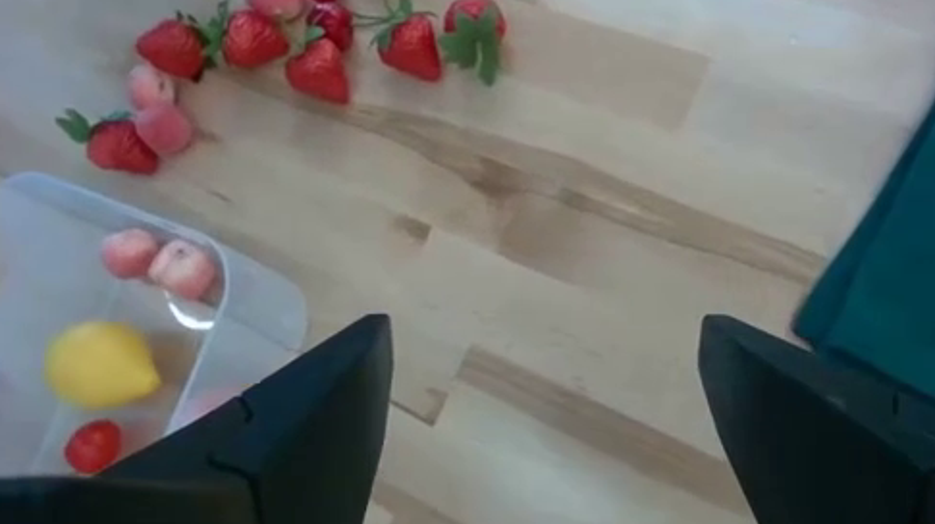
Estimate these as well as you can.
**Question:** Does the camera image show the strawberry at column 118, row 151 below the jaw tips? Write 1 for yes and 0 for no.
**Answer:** 0

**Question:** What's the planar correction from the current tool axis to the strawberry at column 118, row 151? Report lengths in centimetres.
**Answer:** Left by 22.4 cm, down by 2.3 cm

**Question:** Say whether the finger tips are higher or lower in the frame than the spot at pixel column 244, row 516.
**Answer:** Higher

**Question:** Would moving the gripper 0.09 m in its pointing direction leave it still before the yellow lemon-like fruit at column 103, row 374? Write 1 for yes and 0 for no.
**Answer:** 1

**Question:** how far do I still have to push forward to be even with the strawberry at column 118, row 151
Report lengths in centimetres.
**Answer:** 24.3 cm

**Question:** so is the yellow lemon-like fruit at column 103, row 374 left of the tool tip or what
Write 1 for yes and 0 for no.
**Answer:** 1

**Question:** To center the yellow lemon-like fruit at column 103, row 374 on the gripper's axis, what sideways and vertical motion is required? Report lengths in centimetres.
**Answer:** Left by 20.4 cm, down by 11.3 cm

